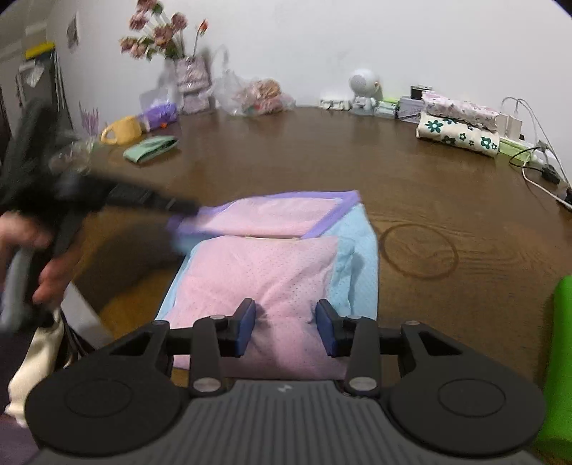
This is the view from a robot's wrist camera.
Give me the range from the camera to the surface at (404, 142). Use inches. A rough figure will do. Roughly 18 in from the viewpoint.
Need the closer of the surface at (374, 131) and the surface at (195, 76) to the camera. The surface at (374, 131) sits closer.
How far does the camera sit from the surface at (442, 314) in inches? A rough figure will do. 7 in, roughly.
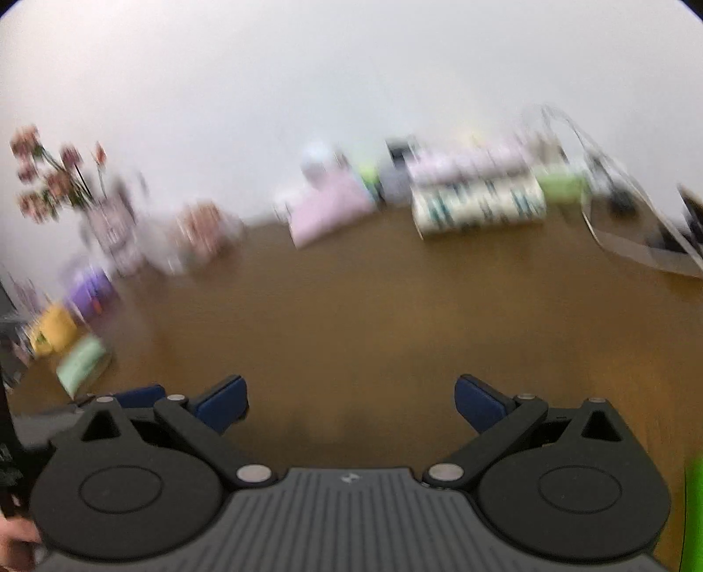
Give me the range from the camera to the surface at (226, 245). Use inches. A rough figure will do. Roughly 26 in from the viewpoint.
Need the closer of the surface at (614, 241) and the surface at (91, 173) to the camera. The surface at (614, 241) sits closer.
How far does the camera sit from the surface at (340, 291) in inches? A rough figure will do. 15 in, roughly.
